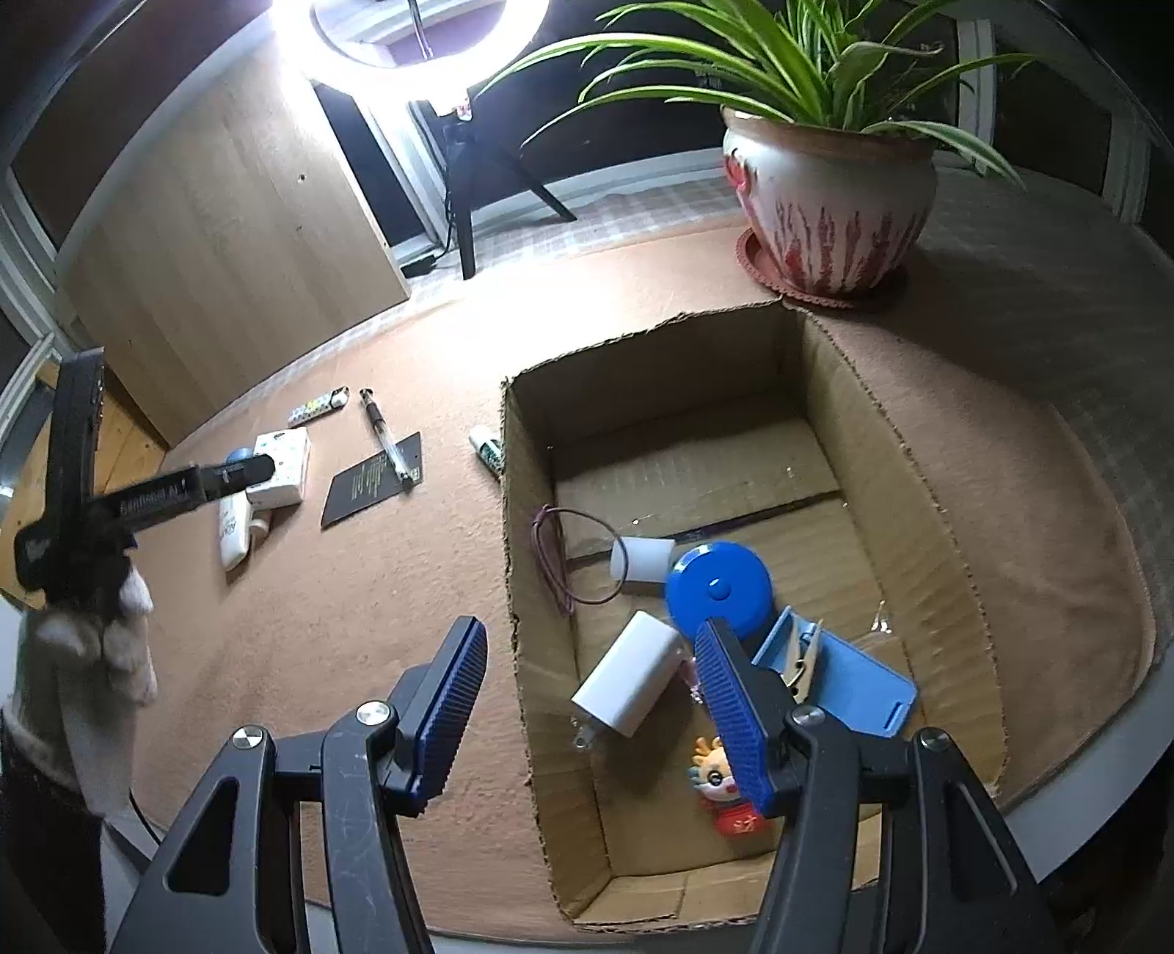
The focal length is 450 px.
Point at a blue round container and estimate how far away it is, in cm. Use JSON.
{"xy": [723, 581], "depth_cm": 19.9}
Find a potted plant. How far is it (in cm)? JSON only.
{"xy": [829, 166], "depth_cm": 18.0}
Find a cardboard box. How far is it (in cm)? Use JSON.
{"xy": [731, 425], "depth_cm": 25.1}
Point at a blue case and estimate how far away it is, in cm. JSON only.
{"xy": [870, 697], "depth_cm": 15.6}
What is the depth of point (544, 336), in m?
0.35
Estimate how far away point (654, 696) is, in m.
0.17
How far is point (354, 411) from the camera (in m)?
0.38
